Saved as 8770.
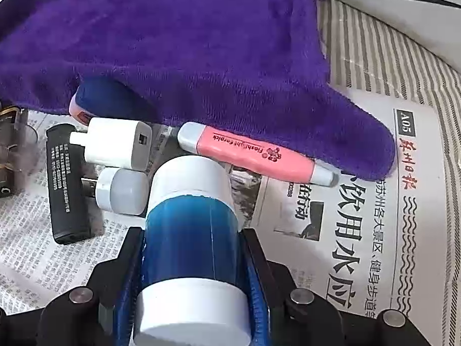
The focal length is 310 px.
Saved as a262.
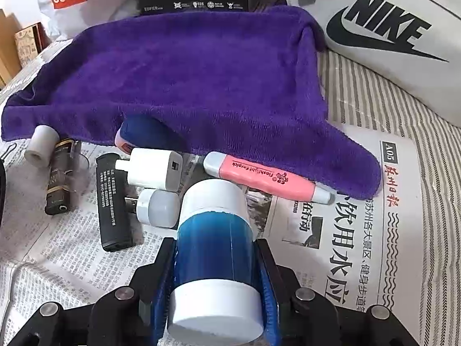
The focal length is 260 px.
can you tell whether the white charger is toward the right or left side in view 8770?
left
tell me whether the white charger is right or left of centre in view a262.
left
